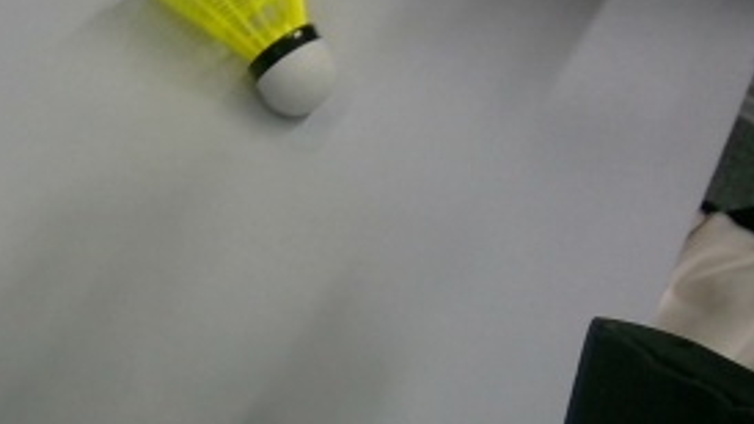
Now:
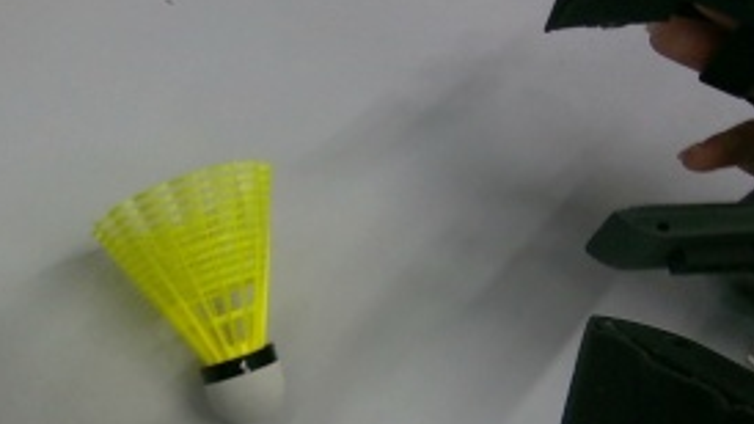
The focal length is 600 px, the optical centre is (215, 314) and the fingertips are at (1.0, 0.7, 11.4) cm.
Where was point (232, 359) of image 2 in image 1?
[277, 40]
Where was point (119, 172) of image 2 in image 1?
out of view
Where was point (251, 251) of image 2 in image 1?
out of view
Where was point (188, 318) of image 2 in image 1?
[220, 23]
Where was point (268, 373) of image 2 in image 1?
[312, 48]
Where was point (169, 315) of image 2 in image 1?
[208, 29]
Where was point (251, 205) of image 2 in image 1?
out of view
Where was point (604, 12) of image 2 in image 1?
out of view
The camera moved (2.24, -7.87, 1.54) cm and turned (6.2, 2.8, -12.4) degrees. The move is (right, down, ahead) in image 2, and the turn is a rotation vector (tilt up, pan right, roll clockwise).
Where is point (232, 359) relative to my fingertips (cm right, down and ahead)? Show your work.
Match in image 1: (277, 40)
Lens distortion: small
With the camera's turn undone = (277, 40) rotated by (-6.2, -2.8, 12.4) degrees = (294, 131)
Disparity in y = 131 − 359 = -228 px
Pixels from centre = 131 − 314 = -183 px
Depth = (focal length × move down − pixels from centre × move ahead) ÷ disparity = (600 × (-7.87) − (-183) × 1.54) ÷ (-228) = (-4722 − (-281.82)) ÷ (-228) = -4440.18 ÷ (-228) = 19.5 cm
Right of the camera = (x − centre x) × depth ÷ focal length = (232 − 215) × 19.5 ÷ 600 = 0.6 cm
Down from the camera = (y − centre y) × depth ÷ focal length = (359 − 314) × 19.5 ÷ 600 = 1.5 cm
Offset = (right, down, depth) − fingertips = (0.6, 1.5, 19.5) − (1.0, 0.7, 11.4) = (-0.4, 0.8, 8.1) cm
Between the fingers? no
